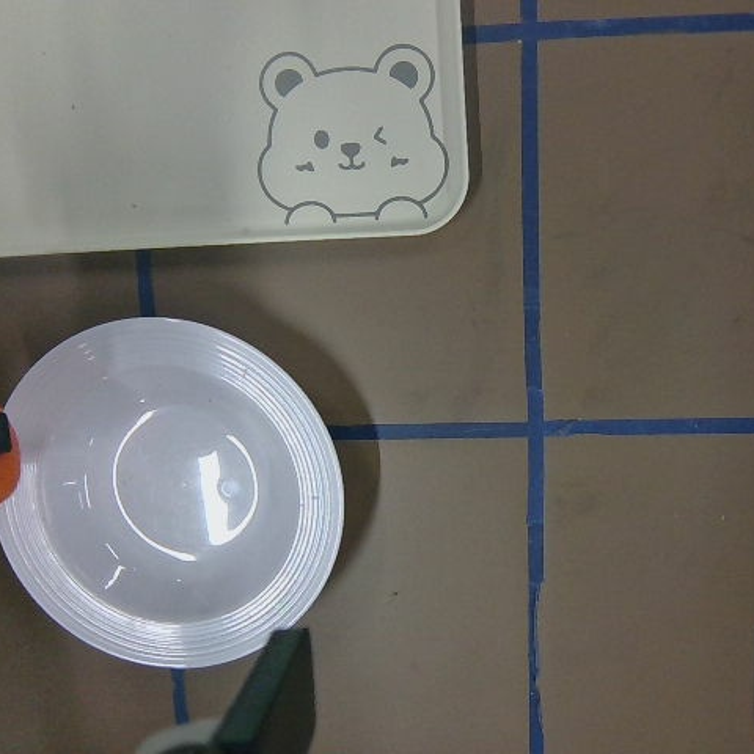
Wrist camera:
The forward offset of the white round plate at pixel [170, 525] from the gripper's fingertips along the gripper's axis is 12.2 inches.
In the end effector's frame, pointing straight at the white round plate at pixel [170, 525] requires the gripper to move down.
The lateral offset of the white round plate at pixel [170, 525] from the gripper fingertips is 8.4 inches to the left.
